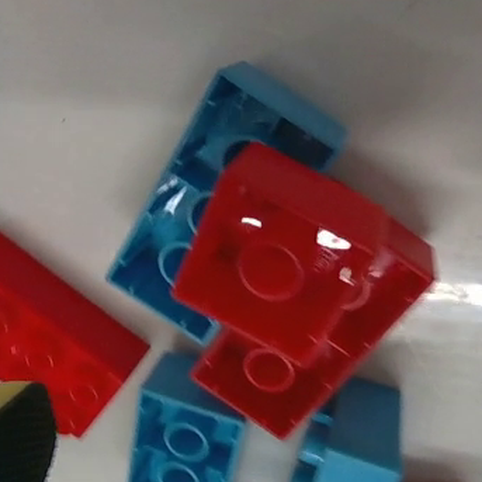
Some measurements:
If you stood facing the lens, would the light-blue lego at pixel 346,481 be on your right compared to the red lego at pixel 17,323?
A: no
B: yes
A
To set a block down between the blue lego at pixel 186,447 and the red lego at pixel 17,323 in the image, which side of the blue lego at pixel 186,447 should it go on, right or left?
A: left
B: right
A
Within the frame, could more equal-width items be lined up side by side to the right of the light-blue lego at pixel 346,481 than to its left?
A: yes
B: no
B
